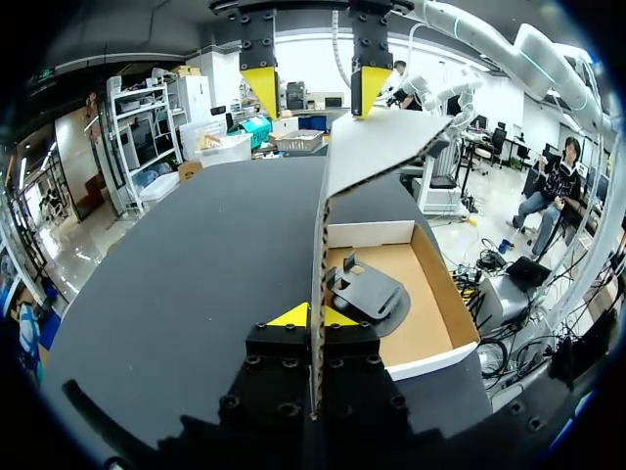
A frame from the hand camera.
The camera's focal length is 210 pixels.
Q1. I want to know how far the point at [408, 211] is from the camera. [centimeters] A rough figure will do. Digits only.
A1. 37

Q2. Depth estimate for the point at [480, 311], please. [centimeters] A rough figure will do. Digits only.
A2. 69

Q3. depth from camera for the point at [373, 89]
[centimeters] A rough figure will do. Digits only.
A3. 10

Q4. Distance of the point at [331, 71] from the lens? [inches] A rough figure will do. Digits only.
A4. 143

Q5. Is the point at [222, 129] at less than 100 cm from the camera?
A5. No

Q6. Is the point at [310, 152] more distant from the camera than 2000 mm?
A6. No

